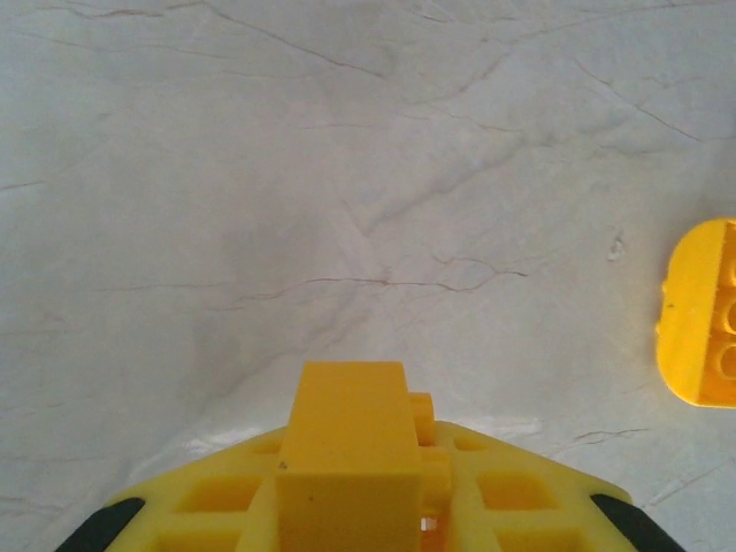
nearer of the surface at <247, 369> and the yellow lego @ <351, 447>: yellow lego @ <351, 447>
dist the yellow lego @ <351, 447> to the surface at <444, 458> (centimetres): 1.6
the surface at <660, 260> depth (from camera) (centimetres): 17.1
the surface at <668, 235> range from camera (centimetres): 17.1
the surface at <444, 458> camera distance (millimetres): 72
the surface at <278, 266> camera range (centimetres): 14.5
